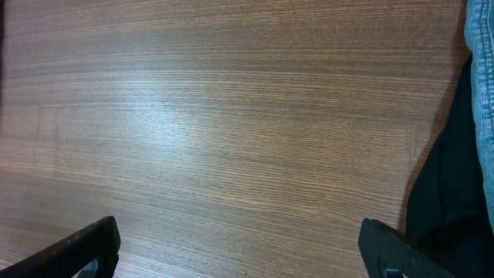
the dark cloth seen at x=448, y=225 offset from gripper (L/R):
0.170 metres right
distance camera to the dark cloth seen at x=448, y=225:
0.207 metres
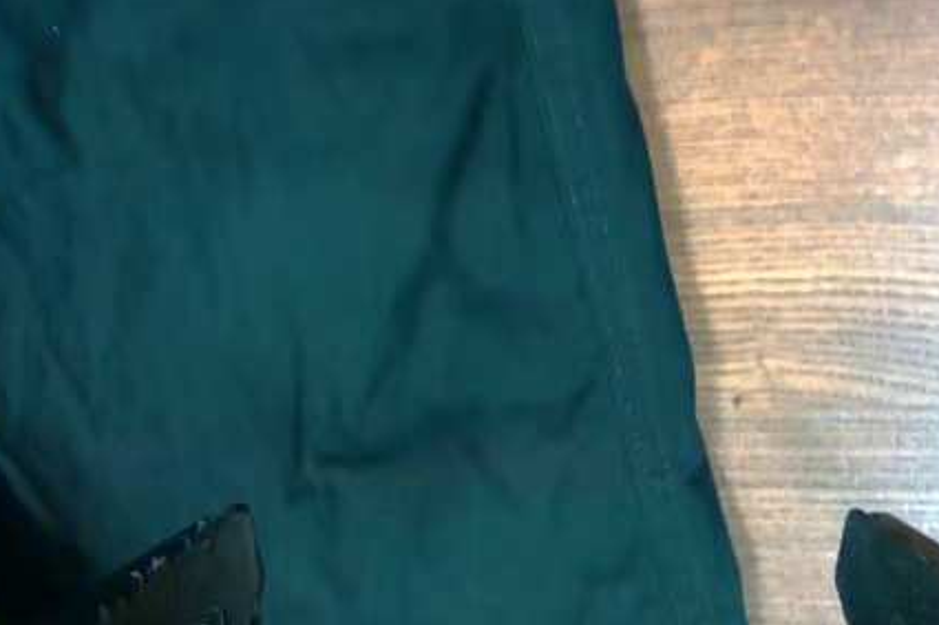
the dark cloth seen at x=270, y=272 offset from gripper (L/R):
0.086 metres left
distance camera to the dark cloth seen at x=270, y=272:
0.207 metres
